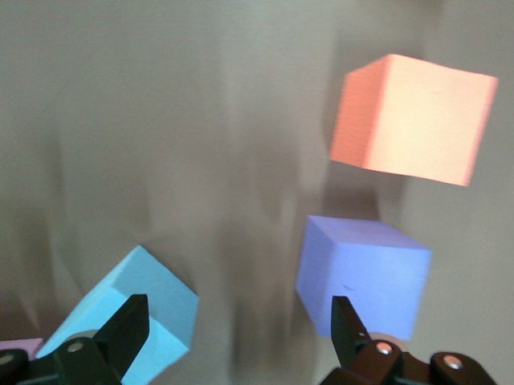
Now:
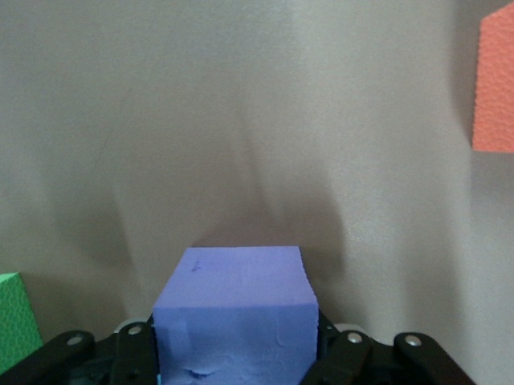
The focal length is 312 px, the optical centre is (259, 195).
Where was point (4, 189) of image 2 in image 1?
out of view
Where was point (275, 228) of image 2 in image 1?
[183, 186]
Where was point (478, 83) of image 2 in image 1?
[338, 115]
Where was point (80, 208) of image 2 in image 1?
[25, 138]
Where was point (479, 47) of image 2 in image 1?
[343, 92]
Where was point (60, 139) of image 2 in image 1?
[19, 79]
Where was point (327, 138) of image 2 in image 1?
[233, 128]
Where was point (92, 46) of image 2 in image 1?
[64, 13]
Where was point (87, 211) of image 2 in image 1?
[32, 142]
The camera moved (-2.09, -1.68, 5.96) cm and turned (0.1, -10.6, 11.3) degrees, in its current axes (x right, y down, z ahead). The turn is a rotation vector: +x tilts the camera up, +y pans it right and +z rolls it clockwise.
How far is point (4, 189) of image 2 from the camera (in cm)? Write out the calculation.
Same point in image 1: out of view, so can't triangulate
Depth by eye ≈ 16.6 cm
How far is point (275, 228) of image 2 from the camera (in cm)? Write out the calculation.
Same point in image 1: (183, 186)
Lens distortion: small
With the camera's turn undone = (183, 186) rotated by (-0.1, 10.6, -11.3) degrees = (242, 196)
Parallax in x = 242 − 275 = -33 px
Pixels from centre = 242 − 259 = -17 px
Depth = (focal length × move right − pixels from centre × move ahead) / parallax = (312 × (-2.09) − (-17) × 5.96) / (-33) = (-652.08 − (-101.32)) / (-33) = -550.76 / (-33) = 16.7 cm
